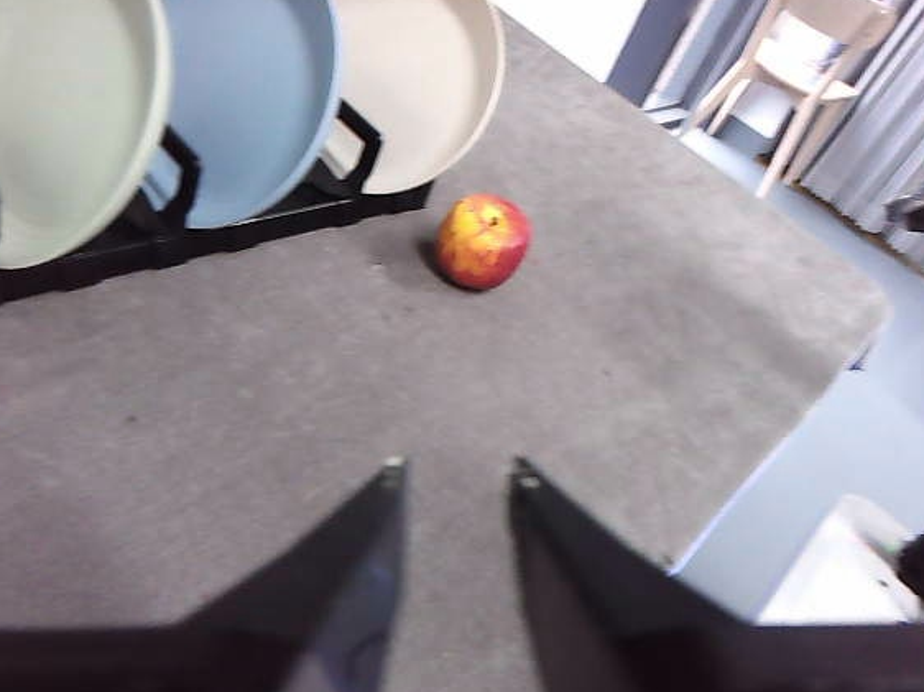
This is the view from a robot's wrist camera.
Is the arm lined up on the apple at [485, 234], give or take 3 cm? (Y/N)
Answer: N
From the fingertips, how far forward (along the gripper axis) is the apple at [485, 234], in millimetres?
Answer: 438
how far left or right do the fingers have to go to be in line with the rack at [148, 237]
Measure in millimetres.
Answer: left by 198
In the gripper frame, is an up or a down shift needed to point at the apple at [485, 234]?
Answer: down
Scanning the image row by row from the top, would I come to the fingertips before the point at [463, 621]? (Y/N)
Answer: Y
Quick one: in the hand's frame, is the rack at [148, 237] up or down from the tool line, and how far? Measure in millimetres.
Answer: down by 38
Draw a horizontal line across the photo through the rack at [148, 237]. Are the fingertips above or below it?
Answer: below
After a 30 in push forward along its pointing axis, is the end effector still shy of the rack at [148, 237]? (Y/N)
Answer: N
